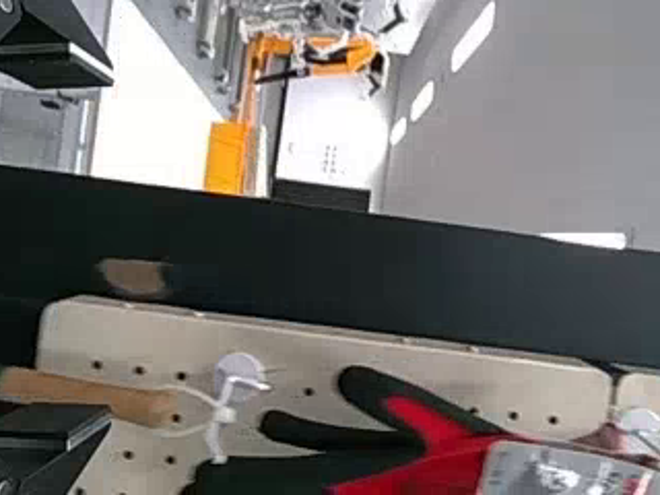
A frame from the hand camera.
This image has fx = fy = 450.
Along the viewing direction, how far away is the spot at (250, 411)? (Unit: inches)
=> 11.9 in or so.
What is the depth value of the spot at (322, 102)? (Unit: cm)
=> Maybe 583.4 cm.
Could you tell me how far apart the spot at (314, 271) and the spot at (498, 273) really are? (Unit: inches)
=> Close to 5.6 in.
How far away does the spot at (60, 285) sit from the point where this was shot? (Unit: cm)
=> It's 34.2 cm away.
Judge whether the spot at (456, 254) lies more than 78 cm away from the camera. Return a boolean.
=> false
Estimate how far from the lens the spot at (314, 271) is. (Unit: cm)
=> The spot at (314, 271) sits about 34.6 cm away.
